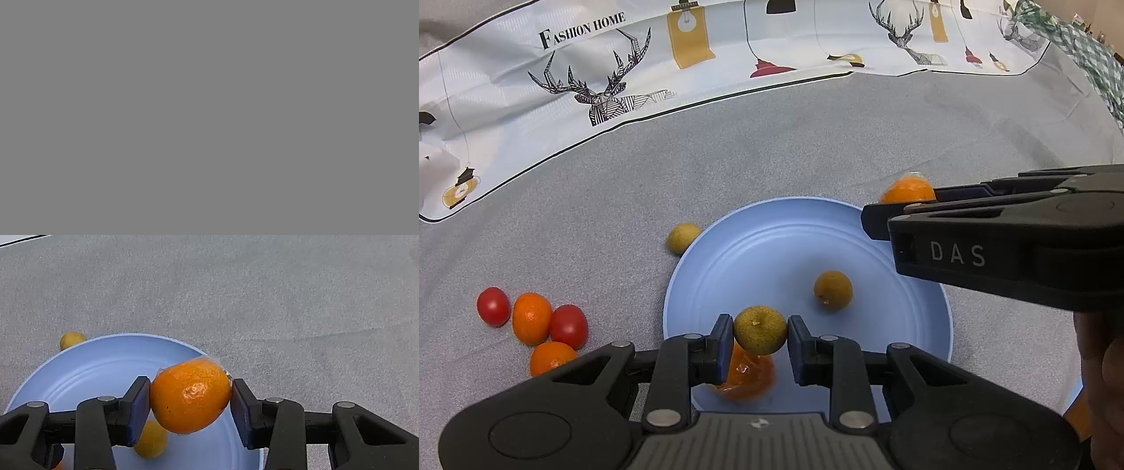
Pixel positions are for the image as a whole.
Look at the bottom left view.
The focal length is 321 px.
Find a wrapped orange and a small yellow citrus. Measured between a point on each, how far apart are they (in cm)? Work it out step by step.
Wrapped orange: pixel (190, 396), depth ≈ 12.7 cm
Small yellow citrus: pixel (152, 439), depth ≈ 20.9 cm
Gap in the image plane ≈ 6.1 cm
Depth gap = 20.9 − 12.7 = 8.2 cm
Total distance = √(gap in the image plane² + depth gap²) = √(6.1² + 8.2²) = 10.2 cm
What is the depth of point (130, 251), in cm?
38.5
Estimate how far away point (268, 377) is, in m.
0.26
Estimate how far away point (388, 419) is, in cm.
22.2
